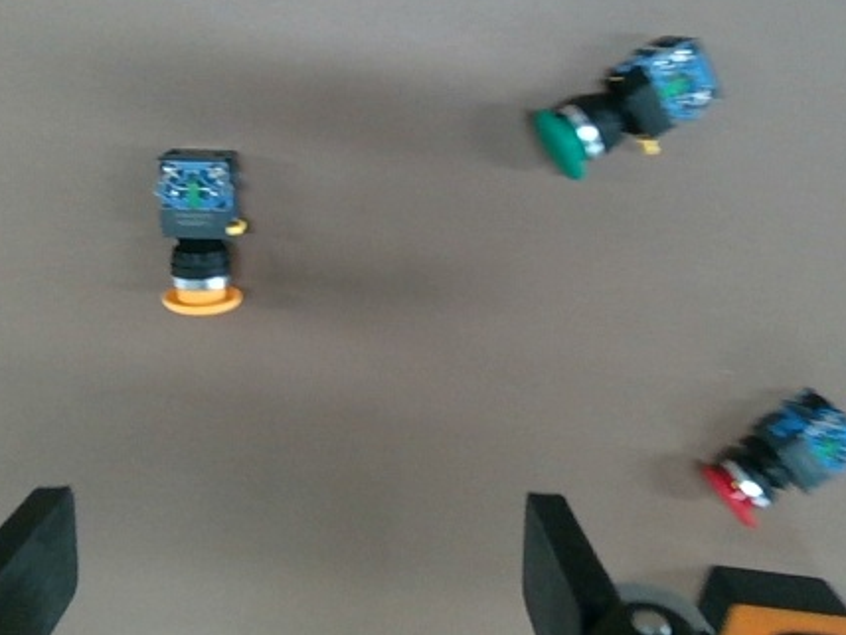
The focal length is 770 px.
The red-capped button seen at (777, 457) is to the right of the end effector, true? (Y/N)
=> Y.
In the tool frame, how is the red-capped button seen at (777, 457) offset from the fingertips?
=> Right: 24.4 cm, down: 9.4 cm, forward: 24.1 cm.
